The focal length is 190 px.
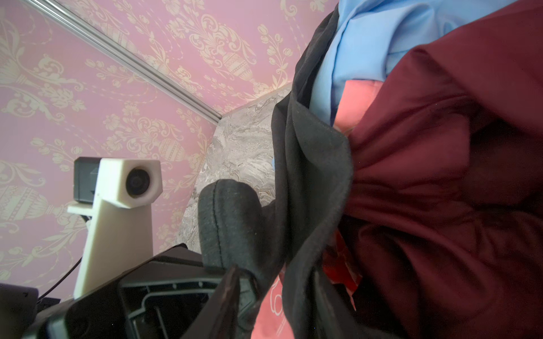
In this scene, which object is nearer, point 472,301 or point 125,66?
point 472,301

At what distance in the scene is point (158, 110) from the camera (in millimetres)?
718

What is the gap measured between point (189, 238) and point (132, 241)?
507 mm

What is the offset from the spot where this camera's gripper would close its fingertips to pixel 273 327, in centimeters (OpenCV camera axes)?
(0.2, 12.7, 12.7)

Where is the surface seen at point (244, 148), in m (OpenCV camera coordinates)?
(-0.084, -0.047, 0.570)

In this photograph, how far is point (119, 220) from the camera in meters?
0.13

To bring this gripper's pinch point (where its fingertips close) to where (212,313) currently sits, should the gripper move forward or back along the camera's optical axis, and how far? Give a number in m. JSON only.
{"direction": "back", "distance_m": 0.030}

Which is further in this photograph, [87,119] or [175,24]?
[87,119]

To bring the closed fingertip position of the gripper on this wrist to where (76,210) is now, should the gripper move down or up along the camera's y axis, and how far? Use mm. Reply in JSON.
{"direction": "up", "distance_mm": 22}

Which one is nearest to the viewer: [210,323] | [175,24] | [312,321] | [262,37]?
[210,323]

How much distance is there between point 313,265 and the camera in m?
0.09

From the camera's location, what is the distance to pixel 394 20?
0.13m

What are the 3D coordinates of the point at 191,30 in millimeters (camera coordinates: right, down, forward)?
(-209, -327, 494)

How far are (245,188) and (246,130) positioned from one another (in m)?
0.50

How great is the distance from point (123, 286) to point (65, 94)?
730mm

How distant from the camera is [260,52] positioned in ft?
1.62

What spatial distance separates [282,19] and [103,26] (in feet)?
1.83

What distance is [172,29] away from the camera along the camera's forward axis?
50.9 cm

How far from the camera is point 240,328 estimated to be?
105 mm

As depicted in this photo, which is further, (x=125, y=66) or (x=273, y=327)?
(x=125, y=66)

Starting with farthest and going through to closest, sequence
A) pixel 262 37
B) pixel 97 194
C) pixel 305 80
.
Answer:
pixel 262 37, pixel 305 80, pixel 97 194

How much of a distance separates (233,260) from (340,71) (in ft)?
0.55

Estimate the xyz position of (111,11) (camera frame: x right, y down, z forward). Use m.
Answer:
(-0.431, -0.385, 0.508)

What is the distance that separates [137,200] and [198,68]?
1.966 feet

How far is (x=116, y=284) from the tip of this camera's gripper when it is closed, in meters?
0.09

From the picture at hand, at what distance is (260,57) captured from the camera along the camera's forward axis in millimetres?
509

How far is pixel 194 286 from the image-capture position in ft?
0.36
